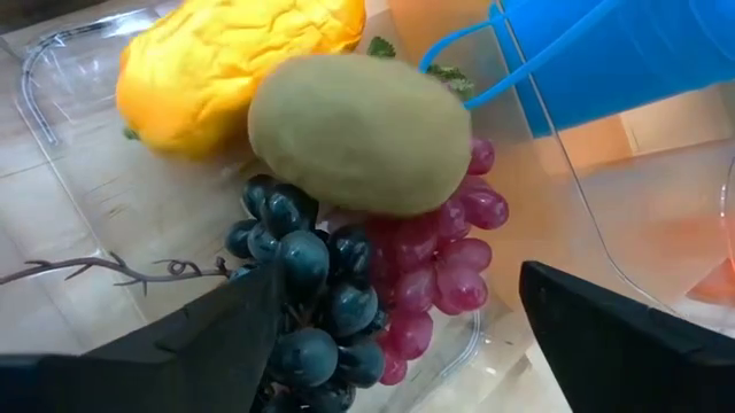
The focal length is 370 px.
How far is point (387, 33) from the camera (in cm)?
20.4
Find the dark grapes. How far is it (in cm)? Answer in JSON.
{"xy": [306, 299], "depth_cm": 11.3}
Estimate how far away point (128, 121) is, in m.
0.126
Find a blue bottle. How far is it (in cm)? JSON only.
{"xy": [621, 57], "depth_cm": 12.4}
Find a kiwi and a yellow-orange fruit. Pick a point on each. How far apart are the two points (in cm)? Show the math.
Kiwi: pixel (358, 131), depth ≈ 10.6 cm
Yellow-orange fruit: pixel (230, 63), depth ≈ 12.6 cm
Gap across the image ≈ 5.2 cm
Depth gap = 12.6 - 10.6 = 2.0 cm
Straight-line distance = sqrt(gap across the image^2 + depth gap^2) = sqrt(5.2^2 + 2.0^2) = 5.6 cm
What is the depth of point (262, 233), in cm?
13.3
